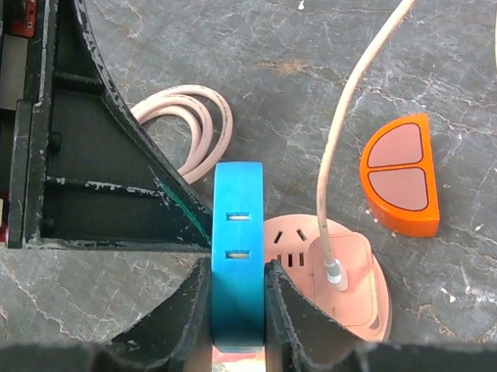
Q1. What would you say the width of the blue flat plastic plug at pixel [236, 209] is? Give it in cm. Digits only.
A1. 1.6

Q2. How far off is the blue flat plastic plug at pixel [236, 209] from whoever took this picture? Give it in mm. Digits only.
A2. 138

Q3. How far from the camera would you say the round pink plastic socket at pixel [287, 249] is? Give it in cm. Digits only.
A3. 23.0

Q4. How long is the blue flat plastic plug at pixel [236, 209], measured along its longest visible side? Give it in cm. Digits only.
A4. 6.3

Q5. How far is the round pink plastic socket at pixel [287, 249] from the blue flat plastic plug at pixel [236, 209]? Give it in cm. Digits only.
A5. 9.8

